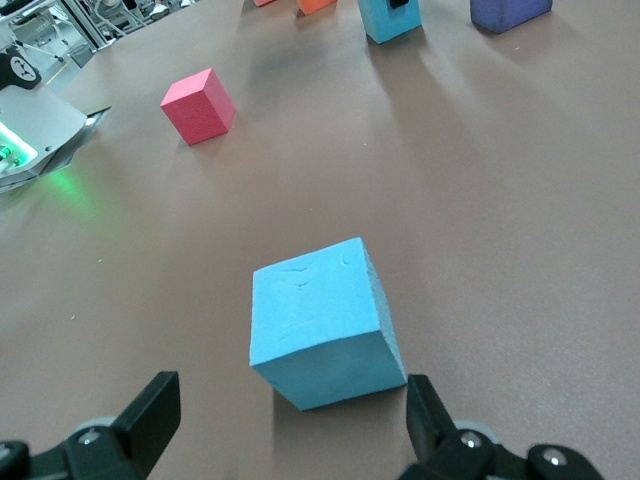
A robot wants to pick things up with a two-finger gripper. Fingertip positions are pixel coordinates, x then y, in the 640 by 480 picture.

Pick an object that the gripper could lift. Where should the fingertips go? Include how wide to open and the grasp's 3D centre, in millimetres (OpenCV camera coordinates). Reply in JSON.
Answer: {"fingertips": [[273, 401], [393, 278]], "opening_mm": 90, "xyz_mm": [8, 50, 204]}

